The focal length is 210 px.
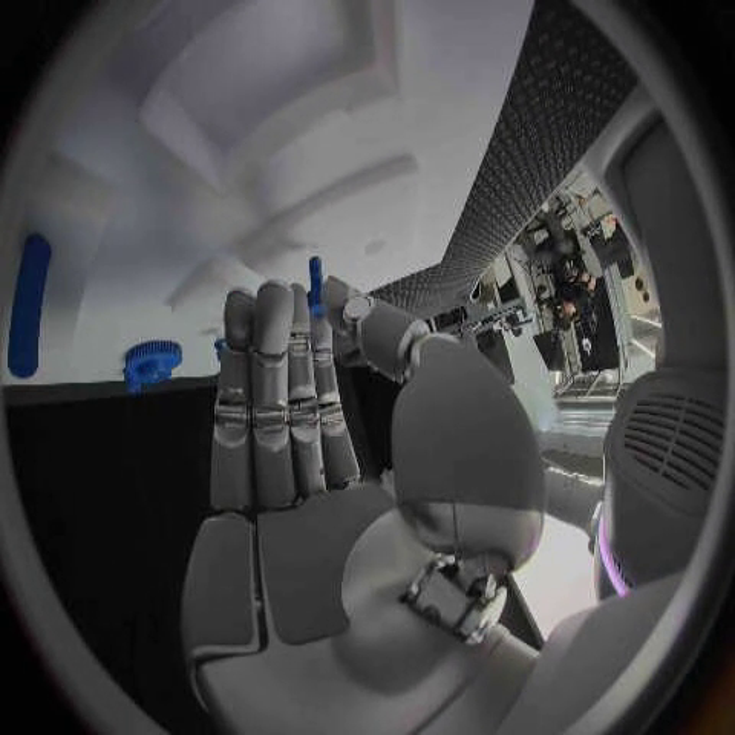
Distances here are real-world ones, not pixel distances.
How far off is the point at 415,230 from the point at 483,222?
0.297ft

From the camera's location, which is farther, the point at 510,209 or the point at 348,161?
the point at 510,209

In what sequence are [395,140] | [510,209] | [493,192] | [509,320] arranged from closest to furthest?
[395,140]
[493,192]
[510,209]
[509,320]

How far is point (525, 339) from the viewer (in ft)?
7.507

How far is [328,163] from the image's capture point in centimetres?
7.7

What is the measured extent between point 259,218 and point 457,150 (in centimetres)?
11.4

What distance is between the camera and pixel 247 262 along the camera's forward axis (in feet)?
0.374

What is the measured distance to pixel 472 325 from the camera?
1.073 m

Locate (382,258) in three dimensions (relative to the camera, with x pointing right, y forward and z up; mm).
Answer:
(19, 179, 80)

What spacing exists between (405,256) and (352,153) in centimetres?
12.6

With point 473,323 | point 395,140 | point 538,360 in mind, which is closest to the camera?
point 395,140

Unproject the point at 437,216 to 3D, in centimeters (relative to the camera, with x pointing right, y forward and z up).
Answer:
(6.1, 14.3, 9.7)

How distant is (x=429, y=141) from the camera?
0.254ft

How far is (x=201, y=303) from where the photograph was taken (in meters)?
0.126

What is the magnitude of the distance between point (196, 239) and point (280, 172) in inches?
2.12

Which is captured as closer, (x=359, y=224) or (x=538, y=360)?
(x=359, y=224)

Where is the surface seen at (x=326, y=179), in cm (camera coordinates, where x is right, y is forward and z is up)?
(-1.7, 8.5, 7.4)

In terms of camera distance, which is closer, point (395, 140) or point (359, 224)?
point (395, 140)

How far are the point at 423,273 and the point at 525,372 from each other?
2.982 m

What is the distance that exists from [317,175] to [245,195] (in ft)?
0.115

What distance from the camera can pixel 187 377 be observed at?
0.260 m

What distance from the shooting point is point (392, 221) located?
0.132m

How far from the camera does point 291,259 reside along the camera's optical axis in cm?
13.0
